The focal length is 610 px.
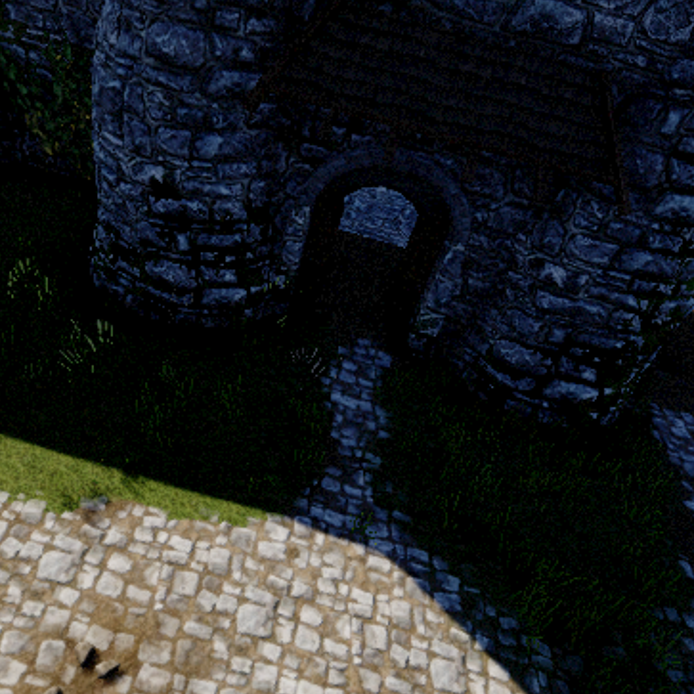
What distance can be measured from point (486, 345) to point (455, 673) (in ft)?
21.3

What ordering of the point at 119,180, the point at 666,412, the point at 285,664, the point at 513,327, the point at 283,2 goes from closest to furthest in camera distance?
1. the point at 285,664
2. the point at 283,2
3. the point at 119,180
4. the point at 513,327
5. the point at 666,412

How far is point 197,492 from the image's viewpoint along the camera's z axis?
9.60m

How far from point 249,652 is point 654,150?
31.9 ft

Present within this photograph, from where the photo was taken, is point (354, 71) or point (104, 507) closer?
point (104, 507)

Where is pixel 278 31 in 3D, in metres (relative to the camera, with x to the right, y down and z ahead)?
(-1.16, -5.09, 9.76)

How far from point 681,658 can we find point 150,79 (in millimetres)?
12474

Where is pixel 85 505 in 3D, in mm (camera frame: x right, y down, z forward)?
(-3919, 2352, 8799)

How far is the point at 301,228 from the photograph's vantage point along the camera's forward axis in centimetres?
1195

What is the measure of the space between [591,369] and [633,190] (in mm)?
3688

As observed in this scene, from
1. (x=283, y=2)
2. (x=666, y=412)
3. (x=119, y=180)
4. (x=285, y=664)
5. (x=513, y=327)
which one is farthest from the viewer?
(x=666, y=412)

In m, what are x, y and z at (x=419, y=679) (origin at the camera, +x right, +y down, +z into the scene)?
(0.94, 4.51, 8.45)

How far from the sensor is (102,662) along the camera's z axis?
7.34 metres

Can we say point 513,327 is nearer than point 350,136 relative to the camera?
No

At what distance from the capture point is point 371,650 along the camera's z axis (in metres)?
8.50

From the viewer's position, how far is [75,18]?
12888 mm

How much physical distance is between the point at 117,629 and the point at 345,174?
29.7 feet

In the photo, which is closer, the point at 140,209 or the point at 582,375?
the point at 140,209

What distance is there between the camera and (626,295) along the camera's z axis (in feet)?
37.8

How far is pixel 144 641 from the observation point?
7.70m

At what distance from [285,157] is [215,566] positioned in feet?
23.6

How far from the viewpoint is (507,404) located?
13182 millimetres

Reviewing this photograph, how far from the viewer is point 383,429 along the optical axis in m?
12.0
